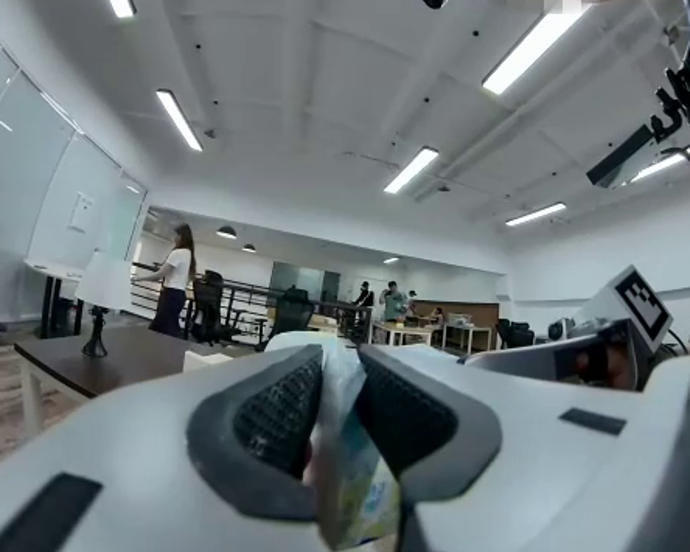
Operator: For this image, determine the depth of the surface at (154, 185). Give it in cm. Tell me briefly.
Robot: From the viewpoint of this photo, the surface at (154, 185) is 355.3 cm away.
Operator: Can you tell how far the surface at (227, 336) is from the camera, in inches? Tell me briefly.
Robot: The surface at (227, 336) lies at roughly 105.8 in from the camera.
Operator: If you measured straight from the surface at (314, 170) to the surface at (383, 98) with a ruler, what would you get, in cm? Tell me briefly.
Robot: The surface at (314, 170) and the surface at (383, 98) sit about 225.3 cm from each other.
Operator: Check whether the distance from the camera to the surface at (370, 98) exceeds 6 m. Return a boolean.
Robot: false
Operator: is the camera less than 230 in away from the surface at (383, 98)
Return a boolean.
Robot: true
